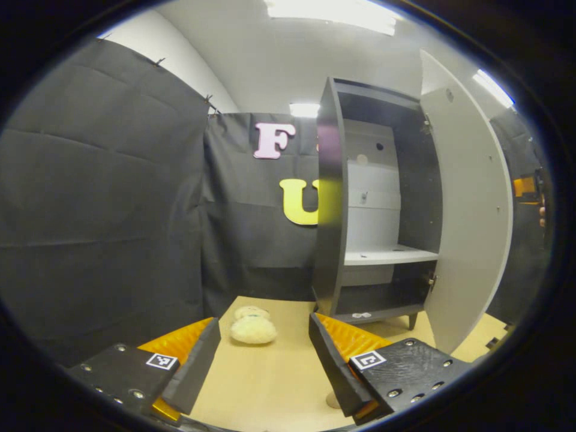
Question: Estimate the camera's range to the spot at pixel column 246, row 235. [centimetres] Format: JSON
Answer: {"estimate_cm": 93.2}

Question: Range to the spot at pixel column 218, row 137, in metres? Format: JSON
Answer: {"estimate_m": 1.005}

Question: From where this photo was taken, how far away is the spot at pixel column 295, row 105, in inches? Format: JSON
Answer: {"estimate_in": 94.6}

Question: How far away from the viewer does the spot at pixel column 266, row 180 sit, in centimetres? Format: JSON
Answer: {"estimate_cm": 103.5}

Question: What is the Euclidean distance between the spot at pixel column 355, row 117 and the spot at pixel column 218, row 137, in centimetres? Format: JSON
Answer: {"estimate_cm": 78.0}

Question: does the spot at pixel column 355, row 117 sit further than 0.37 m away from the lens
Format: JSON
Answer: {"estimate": true}

